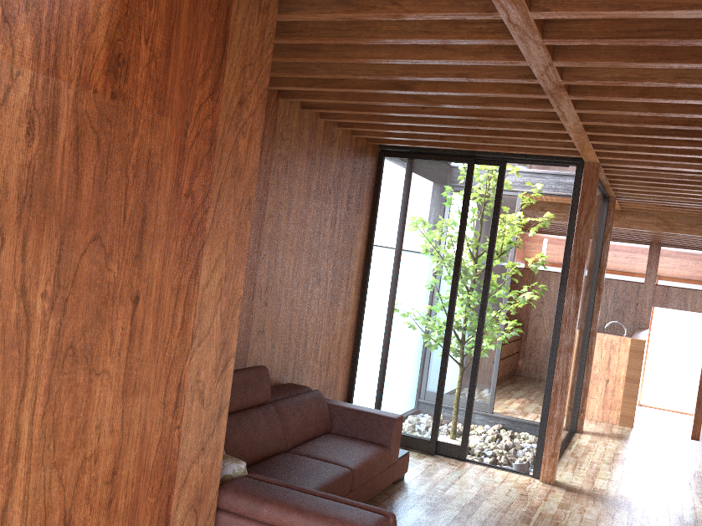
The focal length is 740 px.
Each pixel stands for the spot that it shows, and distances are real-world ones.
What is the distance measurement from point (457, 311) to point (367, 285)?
29.1 inches

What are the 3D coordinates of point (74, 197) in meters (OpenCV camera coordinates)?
(-0.67, -0.16, 1.78)

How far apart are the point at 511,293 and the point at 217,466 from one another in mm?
4419

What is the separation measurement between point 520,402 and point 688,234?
8.43 feet

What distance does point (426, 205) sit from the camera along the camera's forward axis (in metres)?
5.73

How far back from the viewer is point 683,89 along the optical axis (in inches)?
129

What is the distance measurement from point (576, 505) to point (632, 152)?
230cm

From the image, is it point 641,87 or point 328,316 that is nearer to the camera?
point 641,87

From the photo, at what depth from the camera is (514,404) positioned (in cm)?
831

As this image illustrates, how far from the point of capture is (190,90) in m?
2.16

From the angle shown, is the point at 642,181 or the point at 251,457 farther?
the point at 642,181

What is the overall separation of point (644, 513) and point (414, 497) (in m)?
1.57

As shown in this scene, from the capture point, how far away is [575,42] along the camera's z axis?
266 centimetres

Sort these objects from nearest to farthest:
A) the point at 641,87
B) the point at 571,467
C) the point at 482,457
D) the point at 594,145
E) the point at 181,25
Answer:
the point at 181,25 → the point at 641,87 → the point at 594,145 → the point at 571,467 → the point at 482,457

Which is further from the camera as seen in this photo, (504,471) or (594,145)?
(504,471)

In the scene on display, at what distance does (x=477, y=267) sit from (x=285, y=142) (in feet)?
6.30

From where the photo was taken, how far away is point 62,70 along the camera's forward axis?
67.0 inches

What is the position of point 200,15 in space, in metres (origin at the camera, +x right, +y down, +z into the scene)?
(-0.44, -0.72, 2.16)

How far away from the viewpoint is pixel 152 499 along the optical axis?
7.30 feet

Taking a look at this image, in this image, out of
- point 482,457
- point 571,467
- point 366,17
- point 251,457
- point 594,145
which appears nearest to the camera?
point 366,17

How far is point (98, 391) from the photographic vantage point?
194cm

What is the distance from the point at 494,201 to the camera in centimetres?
559

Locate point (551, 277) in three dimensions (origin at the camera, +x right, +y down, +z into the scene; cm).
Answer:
(285, 20, 1061)
